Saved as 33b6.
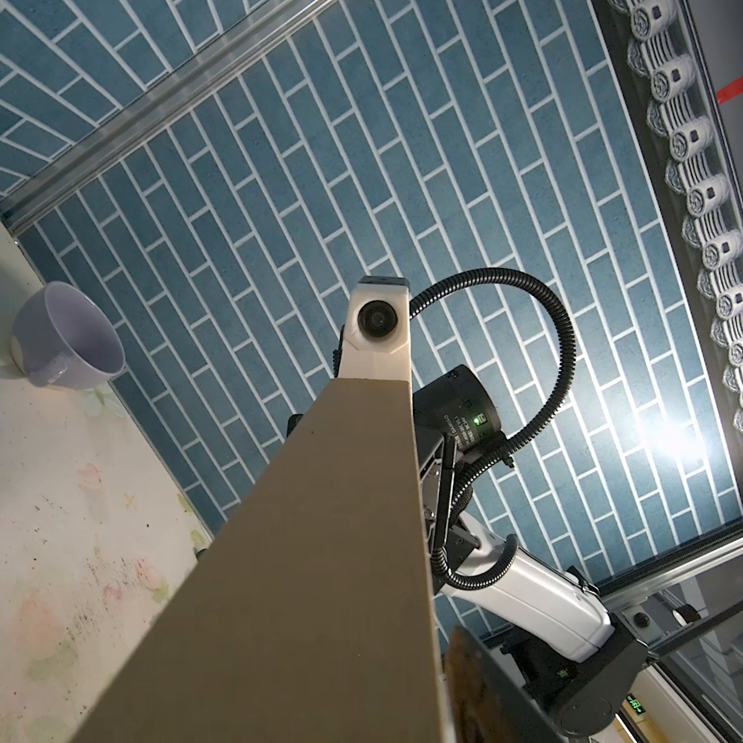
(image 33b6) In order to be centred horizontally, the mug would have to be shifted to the right.
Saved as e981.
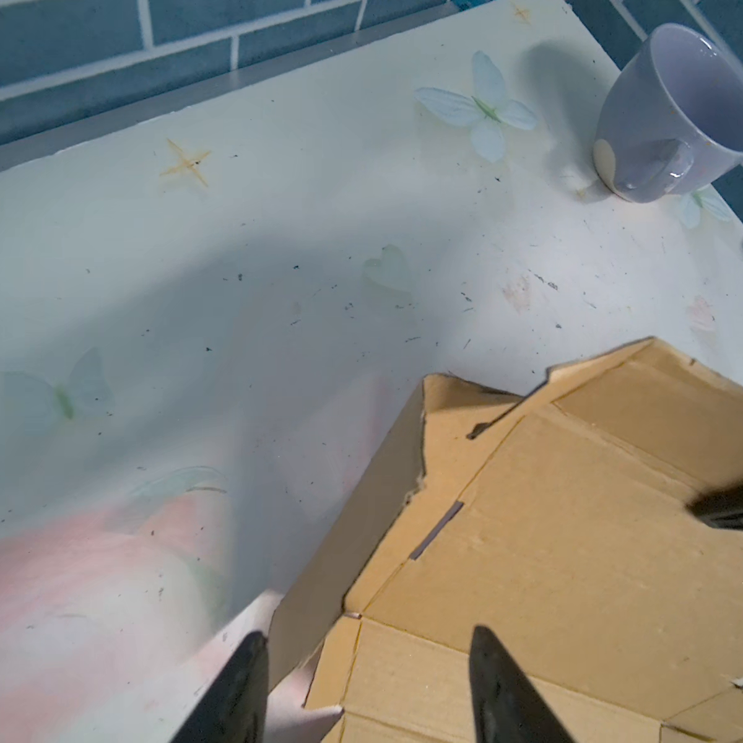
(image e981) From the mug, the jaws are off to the left as seen in the photo.
